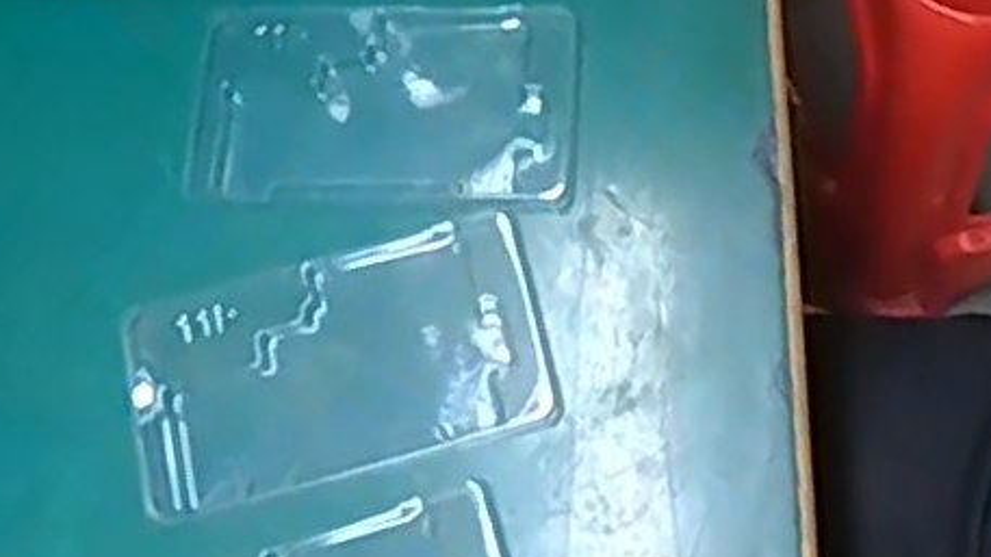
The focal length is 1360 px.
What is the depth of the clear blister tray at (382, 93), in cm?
45.7
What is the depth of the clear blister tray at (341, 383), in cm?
42.9
